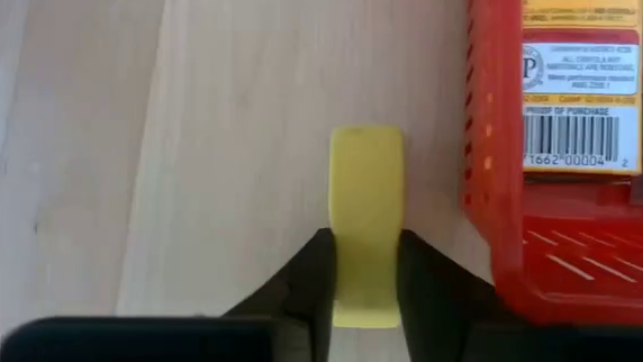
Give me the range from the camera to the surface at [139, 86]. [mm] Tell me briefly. The surface at [139, 86] sits 120mm from the camera.
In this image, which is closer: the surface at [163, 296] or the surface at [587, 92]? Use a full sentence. In the comparison between the surface at [163, 296] and the surface at [587, 92], the closer to the camera is the surface at [587, 92].
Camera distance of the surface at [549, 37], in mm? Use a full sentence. The distance between the lens and the surface at [549, 37] is 89mm.
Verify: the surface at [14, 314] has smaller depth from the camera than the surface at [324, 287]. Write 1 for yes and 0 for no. 0
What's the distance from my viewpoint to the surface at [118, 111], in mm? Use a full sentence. From where the picture was taken, the surface at [118, 111] is about 120mm away.
